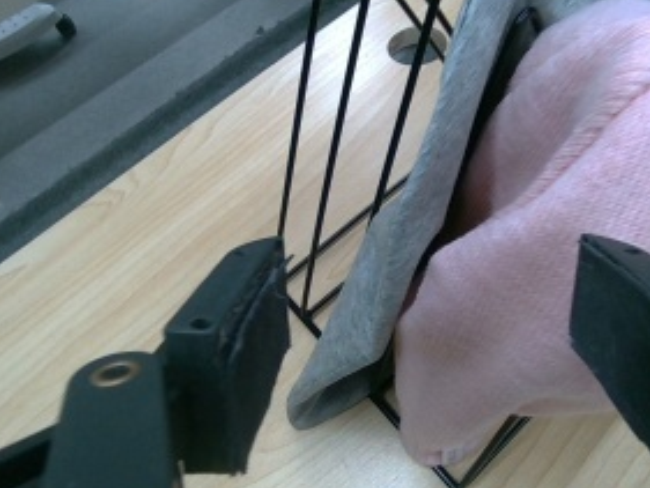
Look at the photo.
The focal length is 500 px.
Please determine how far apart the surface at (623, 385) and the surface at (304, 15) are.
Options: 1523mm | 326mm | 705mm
1523mm
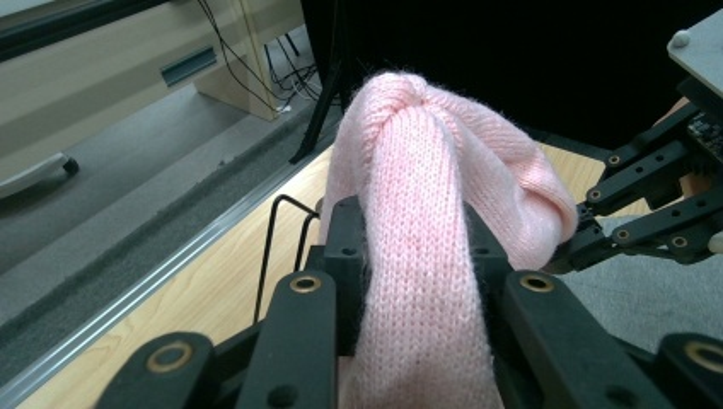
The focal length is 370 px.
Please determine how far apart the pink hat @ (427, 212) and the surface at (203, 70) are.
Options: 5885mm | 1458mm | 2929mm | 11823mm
1458mm
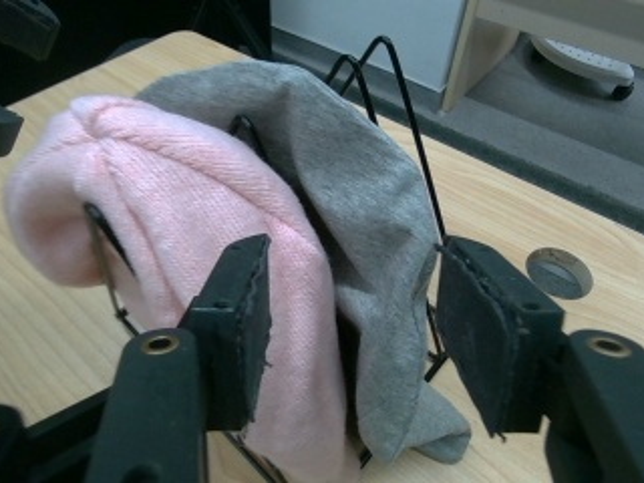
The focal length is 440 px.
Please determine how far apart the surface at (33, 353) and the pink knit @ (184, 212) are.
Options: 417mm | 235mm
235mm
